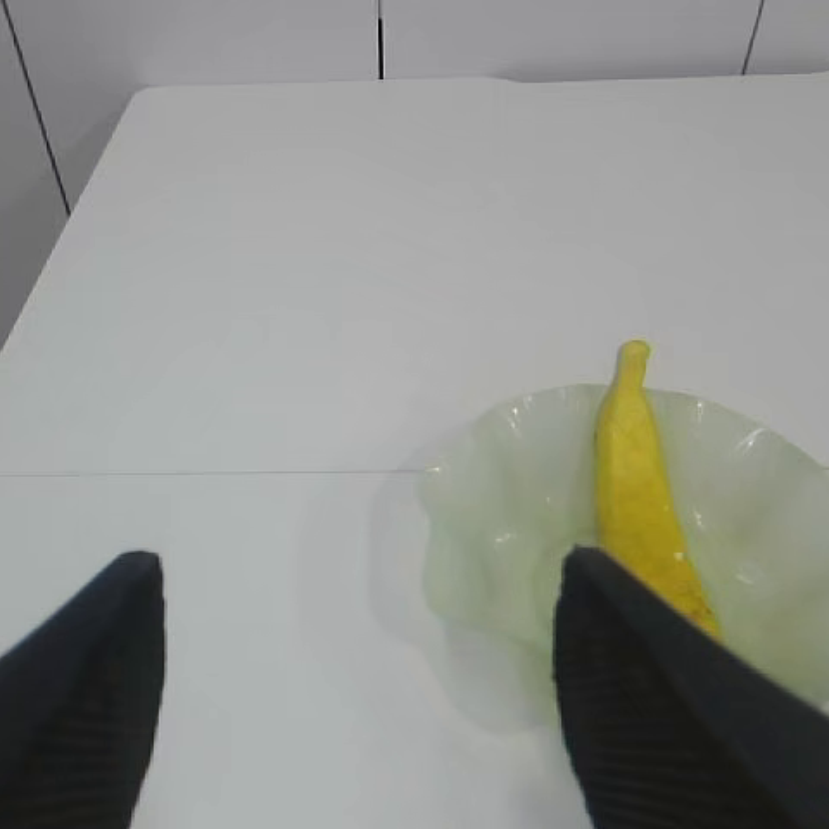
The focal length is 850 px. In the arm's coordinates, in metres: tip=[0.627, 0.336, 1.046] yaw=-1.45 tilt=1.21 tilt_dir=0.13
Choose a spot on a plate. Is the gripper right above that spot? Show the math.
Plate: at (774, 520)
Going straight down, the gripper lands: below the image
Offset right in the image ≈ 0.213 m
Offset up in the image ≈ 0.219 m
Image right, in the arm's axes = (cos(yaw), sin(yaw)) = (cos(-1.45), sin(-1.45)) = (0.121, -0.993)
Image up, in the arm's axes = (-sin(yaw), cos(yaw)) = (0.993, 0.121)
Move = offset right × image right + offset up × image up = 0.213 × (0.121, -0.993) + 0.219 × (0.993, 0.121) = (0.243, -0.185) m
Goal = tip + move = (0.627, 0.336) + (0.243, -0.185) = (0.870, 0.151) m
Distance to move = √(0.243² + (-0.185)²) = 0.305 m
Lined up (within 0.02 m)? 0.305 ≥ 0.02, so no
